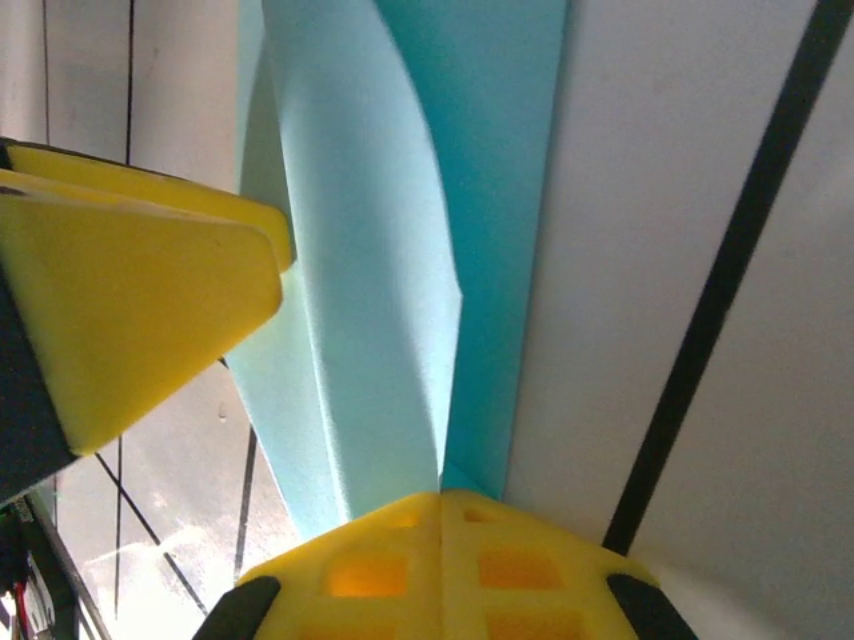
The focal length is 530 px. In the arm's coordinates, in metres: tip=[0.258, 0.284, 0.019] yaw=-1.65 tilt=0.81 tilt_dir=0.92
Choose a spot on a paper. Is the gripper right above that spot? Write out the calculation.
Paper: at (374, 267)
Going straight down, the gripper lands at: (471, 503)
Gap right in the image ≈ -0.017 m
Gap up in the image ≈ 0.046 m
Image right, in the arm's axes = (cos(yaw), sin(yaw)) = (cos(-1.65), sin(-1.65)) = (-0.079, -0.997)
Image up, in the arm's axes = (-sin(yaw), cos(yaw)) = (0.997, -0.079)
Move = gap right × image right + gap up × image up = -0.017 × (-0.079, -0.997) + 0.046 × (0.997, -0.079) = (0.047, 0.013) m
Goal = tip + move = (0.258, 0.284) + (0.047, 0.013) = (0.305, 0.297) m
Distance to move = √(0.047² + 0.013²) = 0.049 m
Lined up (within 0.02 m)? 0.049 ≥ 0.02, so no
